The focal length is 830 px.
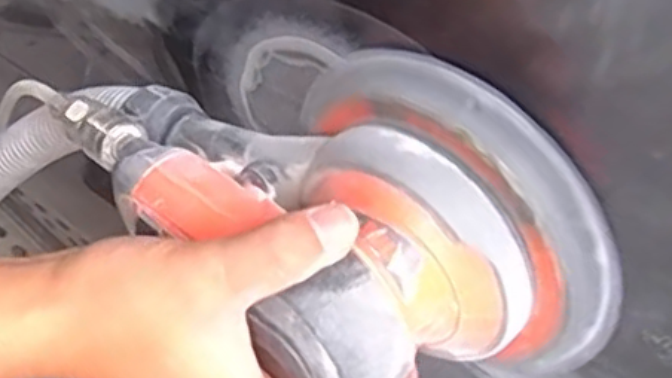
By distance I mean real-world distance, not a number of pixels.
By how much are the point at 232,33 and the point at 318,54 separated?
5.9 cm

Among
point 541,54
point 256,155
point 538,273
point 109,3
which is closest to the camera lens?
point 541,54

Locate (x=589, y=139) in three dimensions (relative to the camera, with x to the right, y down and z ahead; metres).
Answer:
(0.082, -0.017, 0.286)

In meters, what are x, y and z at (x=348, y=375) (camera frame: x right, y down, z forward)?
(0.004, 0.062, 0.287)

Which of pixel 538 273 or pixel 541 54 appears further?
pixel 538 273

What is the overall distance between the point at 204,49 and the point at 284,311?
183 millimetres

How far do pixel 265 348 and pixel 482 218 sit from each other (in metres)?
0.089

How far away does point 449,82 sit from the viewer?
30.6 cm

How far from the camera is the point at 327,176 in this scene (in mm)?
334

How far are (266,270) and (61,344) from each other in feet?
0.257

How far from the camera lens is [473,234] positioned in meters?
0.303

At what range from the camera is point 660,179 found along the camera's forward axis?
0.906ft

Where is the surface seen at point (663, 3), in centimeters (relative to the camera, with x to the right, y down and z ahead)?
(9.2, -5.3, 24.7)

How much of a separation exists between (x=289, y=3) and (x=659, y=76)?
0.516ft

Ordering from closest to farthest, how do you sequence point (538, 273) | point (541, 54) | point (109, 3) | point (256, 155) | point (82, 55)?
point (541, 54) → point (538, 273) → point (256, 155) → point (109, 3) → point (82, 55)

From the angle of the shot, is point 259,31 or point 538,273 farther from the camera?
point 259,31

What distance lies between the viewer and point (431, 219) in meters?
0.306

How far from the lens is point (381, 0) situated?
1.048 ft

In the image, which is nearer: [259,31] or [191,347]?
[191,347]

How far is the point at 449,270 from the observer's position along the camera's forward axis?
0.309 metres

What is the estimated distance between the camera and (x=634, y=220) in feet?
0.954

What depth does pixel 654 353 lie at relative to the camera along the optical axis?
12.55 inches

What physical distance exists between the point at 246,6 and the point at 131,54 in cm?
13.5
